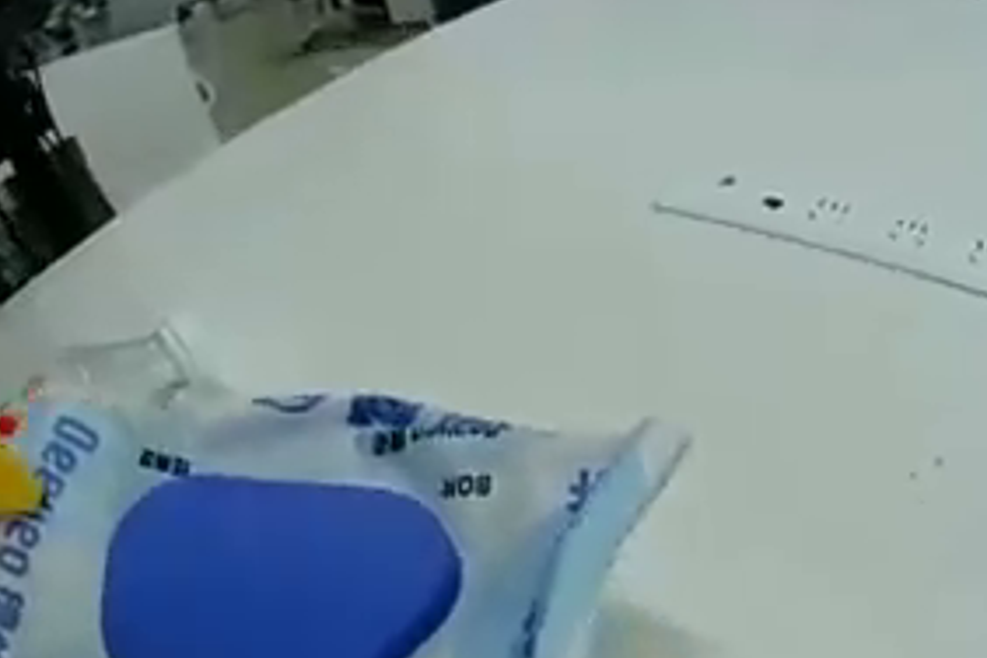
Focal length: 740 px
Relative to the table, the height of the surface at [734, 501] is 0.000 meters.
